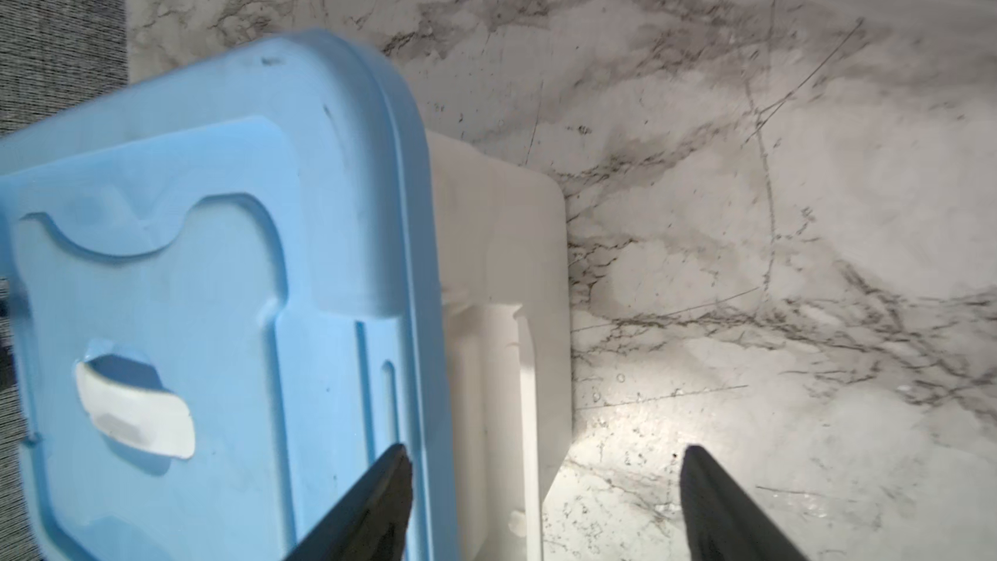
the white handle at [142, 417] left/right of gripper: Left
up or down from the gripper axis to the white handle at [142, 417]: Down
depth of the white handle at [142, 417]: 162 mm
